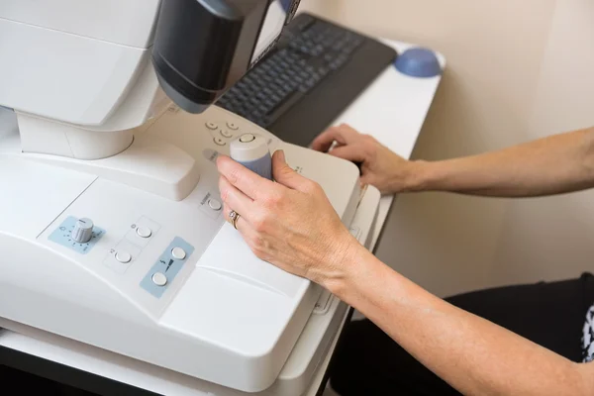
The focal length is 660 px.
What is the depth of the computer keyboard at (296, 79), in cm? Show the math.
Endpoints: (217, 104), (396, 53)
True size ≈ 32.0 cm
Size in pixels = √((396 - 217)² + (104 - 53)²) = 186 px
Depth = focal length × true size / size in pixels = 660 × 32.0 / 186 = 113.5 cm
